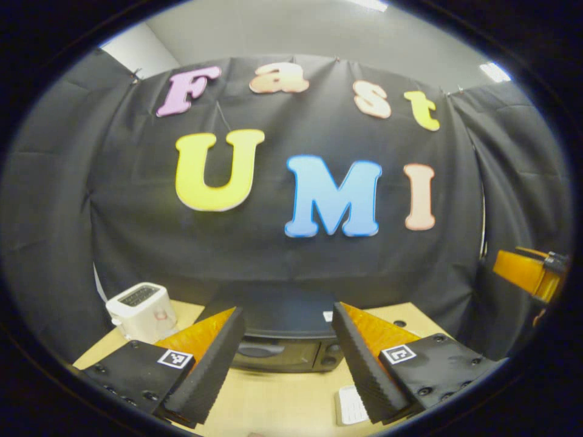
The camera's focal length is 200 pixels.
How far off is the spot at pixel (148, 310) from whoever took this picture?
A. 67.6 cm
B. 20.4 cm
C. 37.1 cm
C. 37.1 cm
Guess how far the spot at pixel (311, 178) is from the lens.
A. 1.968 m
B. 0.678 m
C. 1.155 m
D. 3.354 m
B. 0.678 m
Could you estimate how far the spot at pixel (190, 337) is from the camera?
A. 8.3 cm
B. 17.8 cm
A. 8.3 cm
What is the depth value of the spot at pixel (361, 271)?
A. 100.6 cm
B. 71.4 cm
B. 71.4 cm
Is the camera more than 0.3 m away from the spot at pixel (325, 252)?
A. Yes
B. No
A. Yes
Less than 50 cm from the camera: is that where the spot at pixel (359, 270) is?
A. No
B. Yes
A. No
